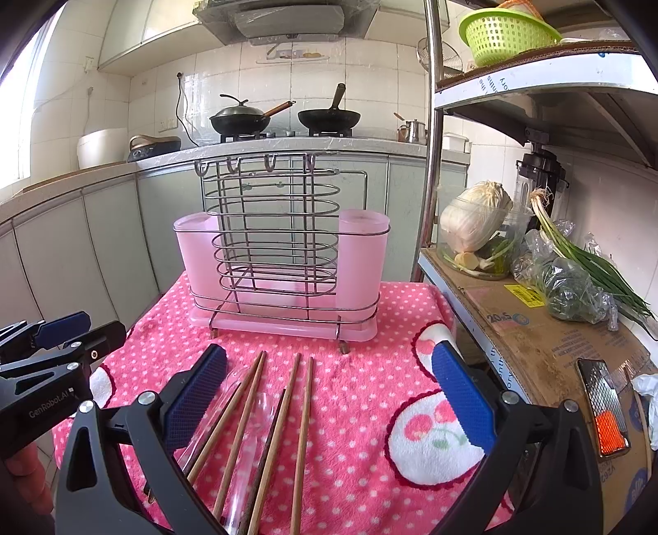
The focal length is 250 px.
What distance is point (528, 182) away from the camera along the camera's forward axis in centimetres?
44.0

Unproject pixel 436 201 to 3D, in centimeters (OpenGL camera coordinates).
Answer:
(25.8, 17.0, -55.8)

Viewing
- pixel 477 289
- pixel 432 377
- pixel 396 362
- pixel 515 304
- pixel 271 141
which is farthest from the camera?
pixel 271 141

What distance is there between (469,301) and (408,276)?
81.8 centimetres

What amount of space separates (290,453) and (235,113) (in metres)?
1.310

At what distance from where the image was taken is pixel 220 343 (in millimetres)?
324

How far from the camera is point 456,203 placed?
1.461 ft

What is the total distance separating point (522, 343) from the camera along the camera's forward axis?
26.5cm

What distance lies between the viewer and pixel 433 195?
0.550 meters

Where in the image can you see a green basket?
(506, 32)

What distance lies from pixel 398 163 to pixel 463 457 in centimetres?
100.8

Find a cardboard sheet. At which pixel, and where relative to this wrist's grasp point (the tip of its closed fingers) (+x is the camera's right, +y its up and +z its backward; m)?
(534, 341), offset (0.291, -0.064, -0.133)

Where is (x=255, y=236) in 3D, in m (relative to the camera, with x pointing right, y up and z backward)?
(-0.323, 0.154, -1.063)

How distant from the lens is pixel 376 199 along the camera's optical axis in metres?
1.018

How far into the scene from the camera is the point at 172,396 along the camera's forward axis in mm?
69

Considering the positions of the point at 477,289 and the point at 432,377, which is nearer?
the point at 432,377

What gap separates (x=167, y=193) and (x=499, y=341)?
1276 mm

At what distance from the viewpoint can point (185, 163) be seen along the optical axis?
0.904 m

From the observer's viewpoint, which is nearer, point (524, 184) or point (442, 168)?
point (524, 184)
